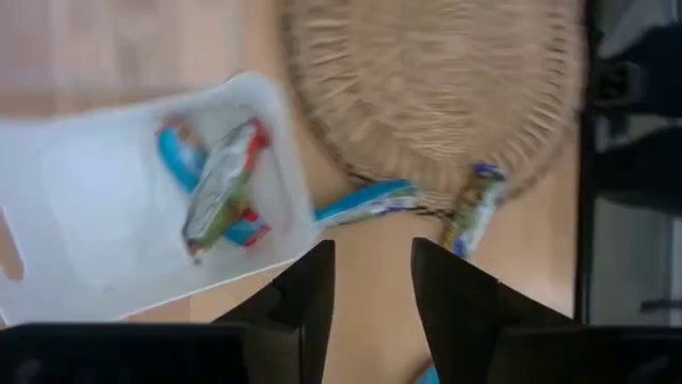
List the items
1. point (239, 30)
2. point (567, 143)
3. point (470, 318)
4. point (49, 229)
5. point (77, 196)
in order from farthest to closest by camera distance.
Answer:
point (567, 143) → point (239, 30) → point (77, 196) → point (49, 229) → point (470, 318)

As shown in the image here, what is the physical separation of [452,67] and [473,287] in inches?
14.24

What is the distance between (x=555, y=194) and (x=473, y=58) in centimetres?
20.5

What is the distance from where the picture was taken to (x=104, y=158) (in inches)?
11.01

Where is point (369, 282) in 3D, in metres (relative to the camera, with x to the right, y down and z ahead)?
(0.027, 0.092, 0.367)

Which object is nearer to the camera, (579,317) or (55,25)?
(55,25)

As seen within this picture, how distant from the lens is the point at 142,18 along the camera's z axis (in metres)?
0.301

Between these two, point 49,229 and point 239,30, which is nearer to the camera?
point 49,229

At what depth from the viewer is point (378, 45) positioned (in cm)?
36.0

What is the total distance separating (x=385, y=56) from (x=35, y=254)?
34.4 cm

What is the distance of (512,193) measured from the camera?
0.406m

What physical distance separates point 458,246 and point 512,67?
0.732 ft

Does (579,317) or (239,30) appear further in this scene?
(579,317)

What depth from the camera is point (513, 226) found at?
42.1 centimetres

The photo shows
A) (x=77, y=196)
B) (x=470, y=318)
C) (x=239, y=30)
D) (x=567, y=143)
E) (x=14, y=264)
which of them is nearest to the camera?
(x=470, y=318)

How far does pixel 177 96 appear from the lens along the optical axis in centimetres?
31.0

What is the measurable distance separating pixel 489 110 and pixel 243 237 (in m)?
0.308

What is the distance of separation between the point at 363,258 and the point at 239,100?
199 millimetres

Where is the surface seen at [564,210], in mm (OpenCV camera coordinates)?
(287, 20, 446)

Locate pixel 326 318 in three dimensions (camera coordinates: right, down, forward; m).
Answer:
(-0.004, 0.031, 0.086)

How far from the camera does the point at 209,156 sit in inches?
11.79

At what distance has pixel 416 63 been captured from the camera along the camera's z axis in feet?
1.221

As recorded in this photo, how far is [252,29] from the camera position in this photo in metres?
0.328
